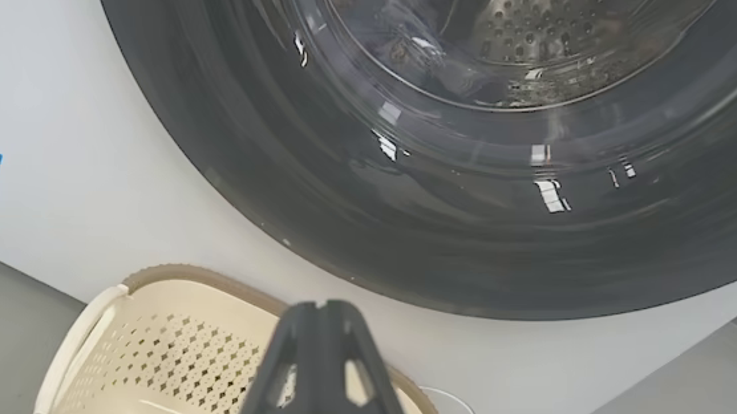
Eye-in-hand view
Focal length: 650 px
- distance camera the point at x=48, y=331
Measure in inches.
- 21.6 inches
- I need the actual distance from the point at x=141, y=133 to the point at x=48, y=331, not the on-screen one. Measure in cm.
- 22.0 centimeters
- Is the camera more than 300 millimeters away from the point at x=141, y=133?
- Yep
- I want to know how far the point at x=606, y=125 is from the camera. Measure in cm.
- 42.9 centimeters
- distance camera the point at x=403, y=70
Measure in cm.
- 42.6 centimeters
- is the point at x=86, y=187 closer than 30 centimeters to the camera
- Nope
